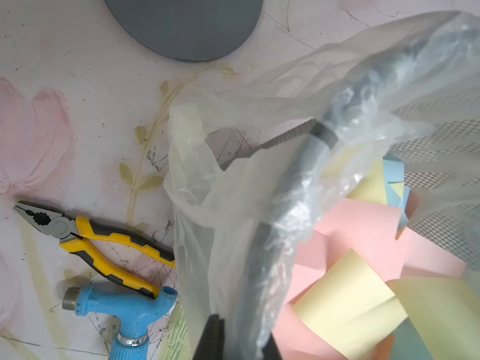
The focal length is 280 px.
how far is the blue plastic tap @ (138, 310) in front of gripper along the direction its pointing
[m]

Still 0.136 metres.

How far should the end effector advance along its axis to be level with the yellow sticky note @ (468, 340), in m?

It's 0.054 metres.

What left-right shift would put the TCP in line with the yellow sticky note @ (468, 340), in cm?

About 15.4 centimetres to the right.

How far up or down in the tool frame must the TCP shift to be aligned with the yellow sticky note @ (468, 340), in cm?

Shift 8.7 centimetres down.

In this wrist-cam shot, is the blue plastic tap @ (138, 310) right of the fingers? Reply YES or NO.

NO

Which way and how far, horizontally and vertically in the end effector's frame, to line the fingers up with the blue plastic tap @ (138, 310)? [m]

Go 0.102 metres to the left and 0.162 metres down.

